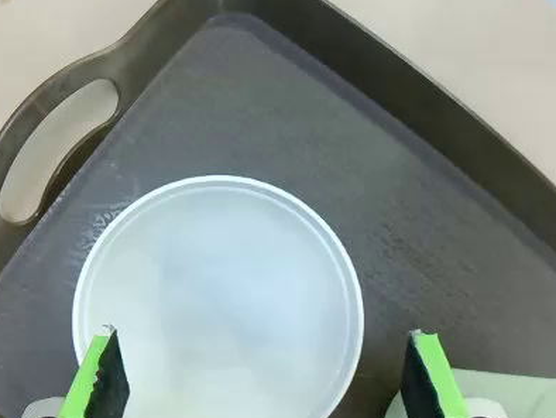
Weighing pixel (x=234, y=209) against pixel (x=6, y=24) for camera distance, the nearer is pixel (x=234, y=209).
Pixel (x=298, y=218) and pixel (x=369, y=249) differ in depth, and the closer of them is pixel (x=298, y=218).
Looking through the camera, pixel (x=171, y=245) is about 8.2 in away.
